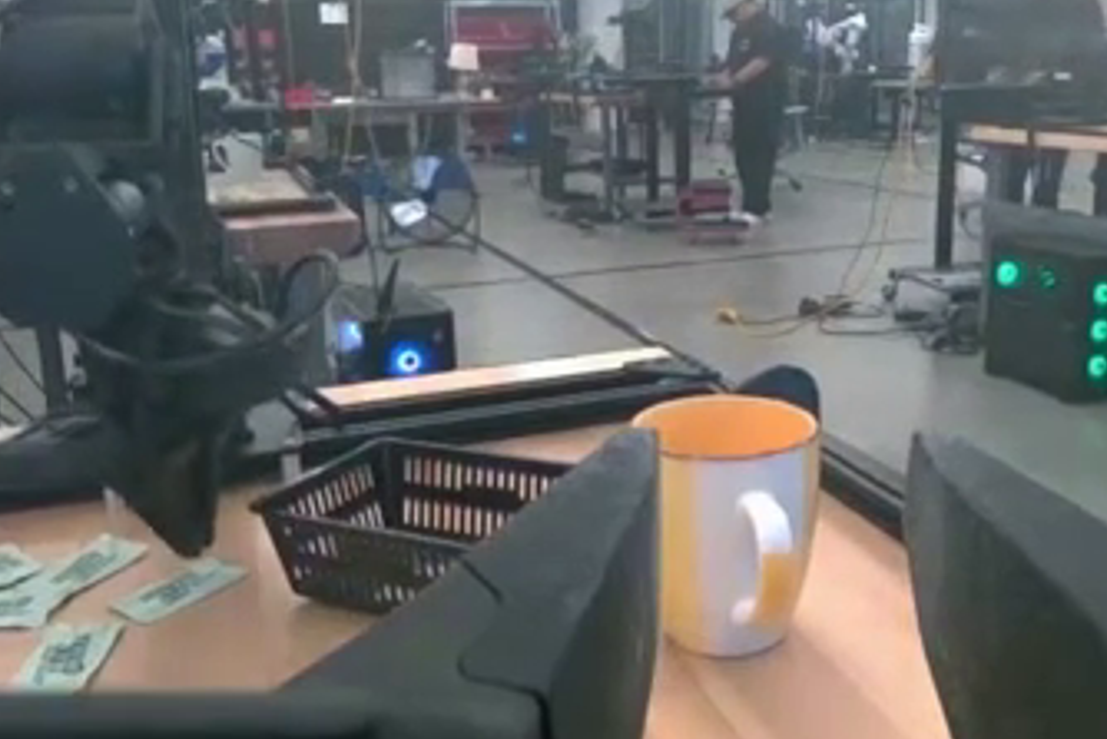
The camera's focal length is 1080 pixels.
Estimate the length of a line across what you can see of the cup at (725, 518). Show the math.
Real span ≈ 12.3 cm
Edges: (725, 396), (725, 654)
Apparent span = 654 − 396 = 258 px
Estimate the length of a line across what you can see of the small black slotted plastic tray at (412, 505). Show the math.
Real span ≈ 13.2 cm
Edges: (287, 572), (515, 458)
Apparent span = √((515 − 287)² + (572 − 458)²) = 255 px
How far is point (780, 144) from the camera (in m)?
5.506
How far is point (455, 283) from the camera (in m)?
4.271
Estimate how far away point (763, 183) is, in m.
5.180
